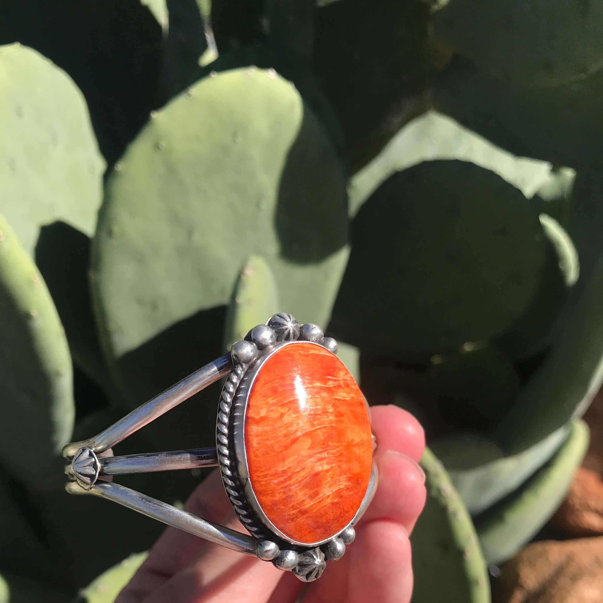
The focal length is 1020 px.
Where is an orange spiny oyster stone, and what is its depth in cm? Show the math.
Pixel: (307, 442)
Edges: (300, 341), (314, 543)
Apparent span = √((314 − 300)² + (543 − 341)²) = 202 px
Physical span ≈ 3.7 cm
Depth = focal length × physical span / apparent span = 1020 × 3.7 / 202 = 18.7 cm
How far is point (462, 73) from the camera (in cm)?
27.6
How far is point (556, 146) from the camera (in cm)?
26.9
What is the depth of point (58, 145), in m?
0.248
